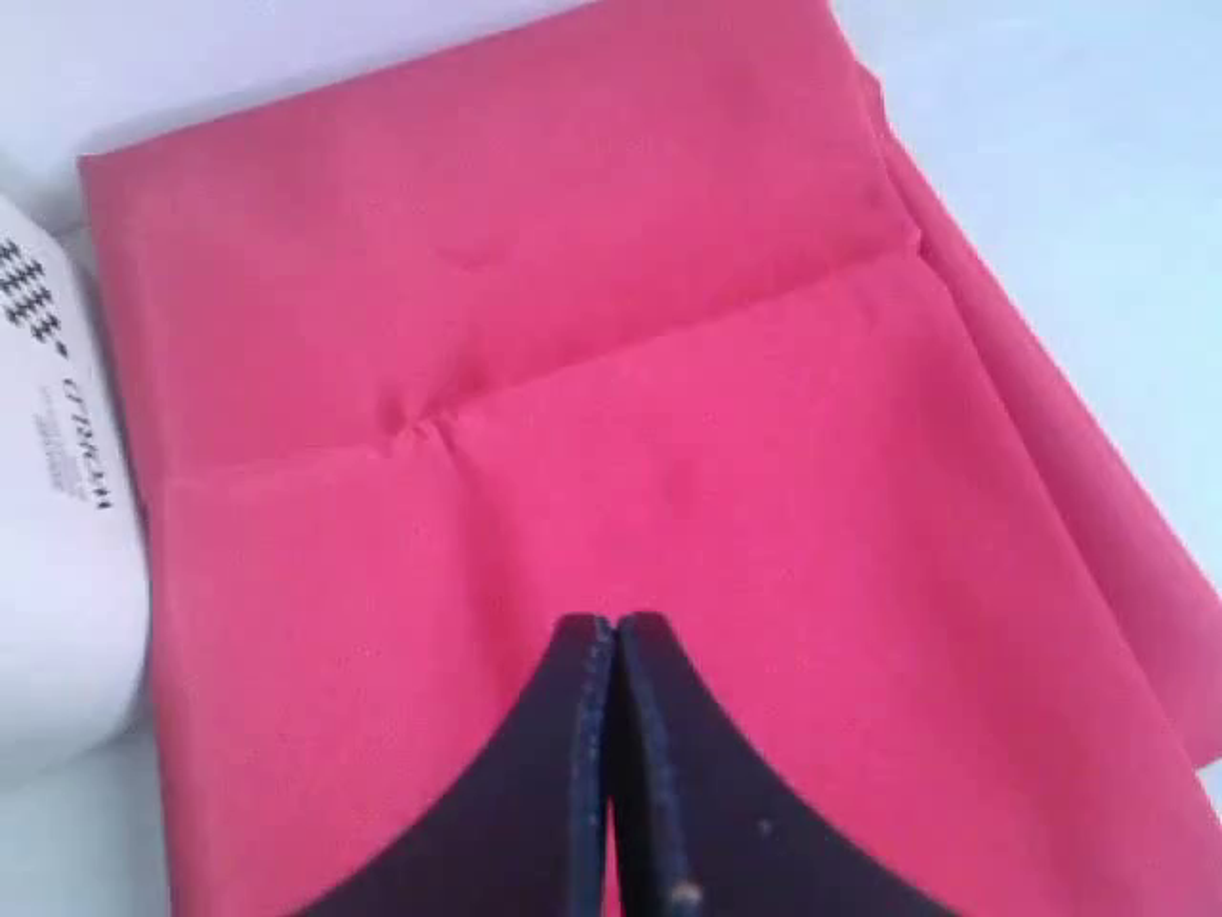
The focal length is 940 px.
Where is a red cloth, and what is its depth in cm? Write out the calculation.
Pixel: (575, 440)
Endpoints: (132, 458), (1117, 458)
Apparent size = 1117 - 132 = 985 px
True size ≈ 34.8 cm
Depth = focal length · true size / apparent size = 940 · 34.8 / 985 = 33.2 cm
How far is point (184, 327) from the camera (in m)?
0.367
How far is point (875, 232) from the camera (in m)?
0.360
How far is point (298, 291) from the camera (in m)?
0.376
